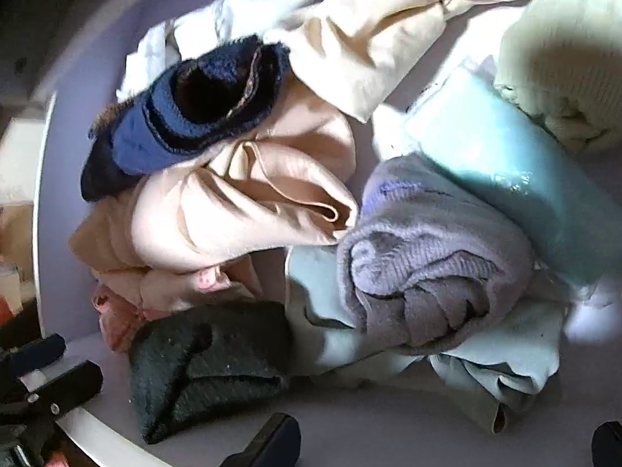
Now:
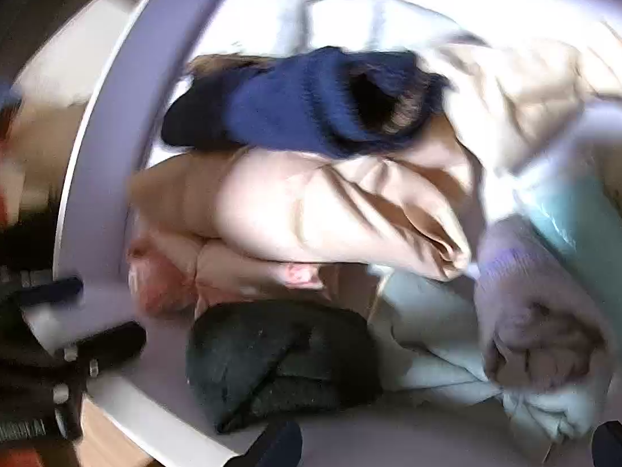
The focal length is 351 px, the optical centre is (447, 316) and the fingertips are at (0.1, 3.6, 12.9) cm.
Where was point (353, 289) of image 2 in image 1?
[273, 278]
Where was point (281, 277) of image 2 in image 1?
[196, 285]
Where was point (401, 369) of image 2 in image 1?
[319, 349]
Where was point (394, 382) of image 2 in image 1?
[315, 365]
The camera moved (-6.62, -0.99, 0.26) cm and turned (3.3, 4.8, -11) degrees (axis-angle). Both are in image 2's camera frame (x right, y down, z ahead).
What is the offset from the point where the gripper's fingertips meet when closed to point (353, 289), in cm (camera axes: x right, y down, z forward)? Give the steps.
Same point in image 1: (273, 278)
Lens distortion: too large to triangulate
Depth by eye ≈ 18.5 cm
Right of the camera ≈ -5.1 cm
Down from the camera ≈ -1.5 cm
From the fingertips = (right, down, depth) − fingertips = (-5.1, -1.5, 18.5) − (0.1, 3.6, 12.9) = (-5.2, -5.1, 5.6) cm
Between the fingers? no
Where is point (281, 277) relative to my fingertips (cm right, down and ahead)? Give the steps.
Same point in image 1: (196, 285)
Lens distortion: too large to triangulate
Depth by eye ≈ 16.5 cm
Right of the camera ≈ -8.6 cm
Down from the camera ≈ -2.0 cm
From the fingertips = (right, down, depth) − fingertips = (-8.6, -2.0, 16.5) − (0.1, 3.6, 12.9) = (-8.7, -5.6, 3.6) cm
Between the fingers? no
